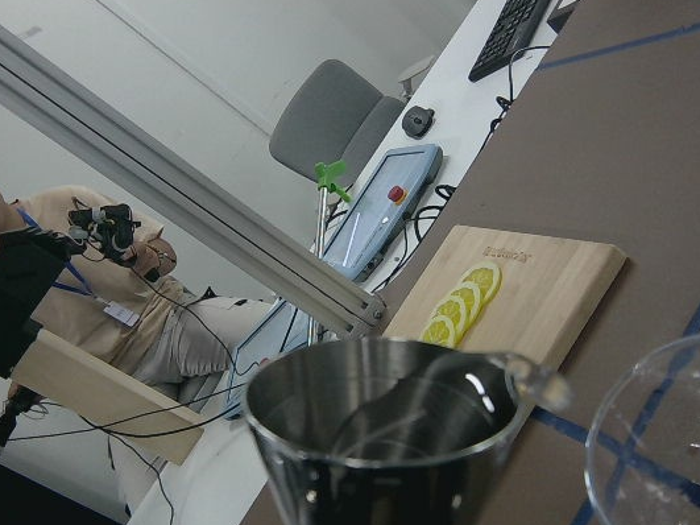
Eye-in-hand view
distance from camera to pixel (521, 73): 109.3 cm
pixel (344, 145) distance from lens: 214.7 cm
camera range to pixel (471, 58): 134.0 cm
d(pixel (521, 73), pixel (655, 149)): 61.2 cm
